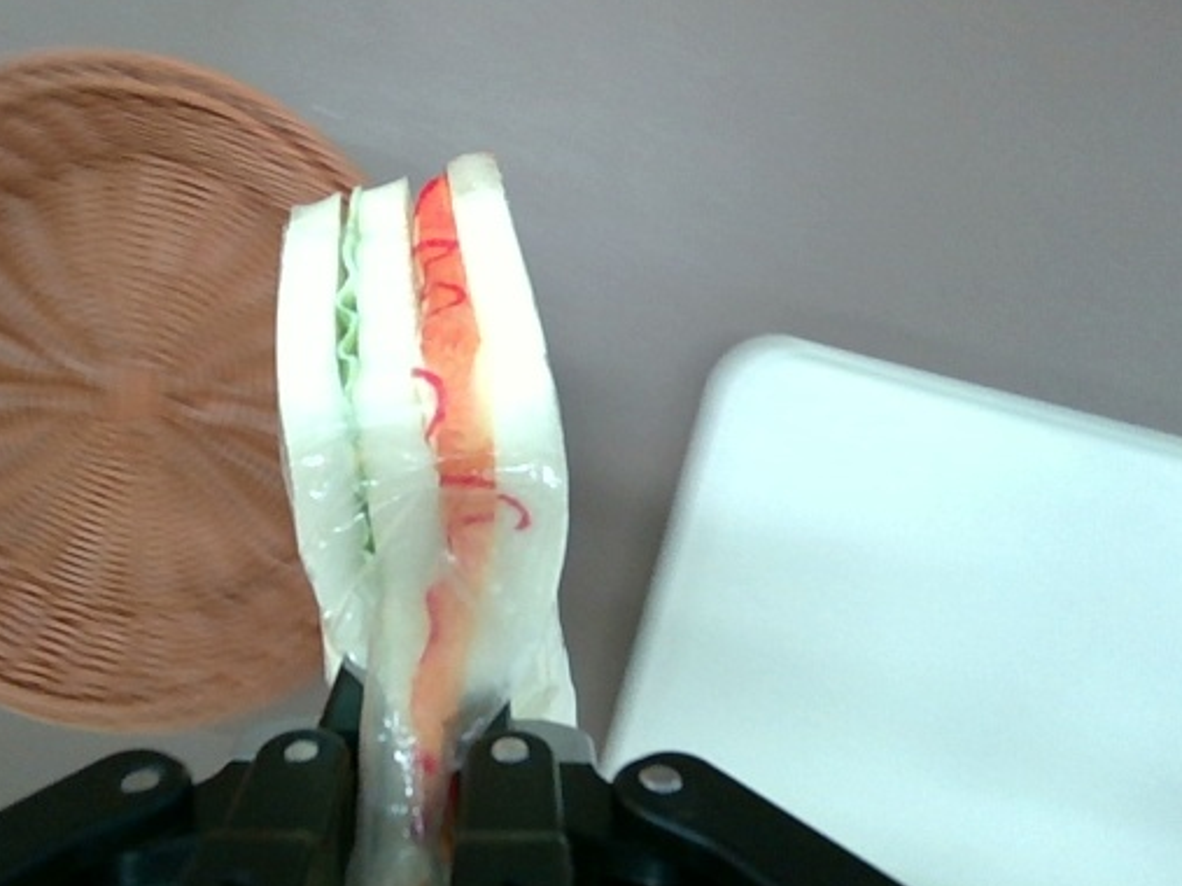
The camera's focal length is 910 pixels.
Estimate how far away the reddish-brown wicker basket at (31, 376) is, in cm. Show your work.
Real size ≈ 28.5 cm
Opposite edges: (33, 715), (87, 55)
Size in pixels = sqrt((87 - 33)^2 + (715 - 55)^2) = 662 px
Depth = focal length * real size / size in pixels = 910 * 28.5 / 662 = 39.2 cm
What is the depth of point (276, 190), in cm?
40.8
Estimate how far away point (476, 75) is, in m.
0.423
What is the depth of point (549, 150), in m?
0.426
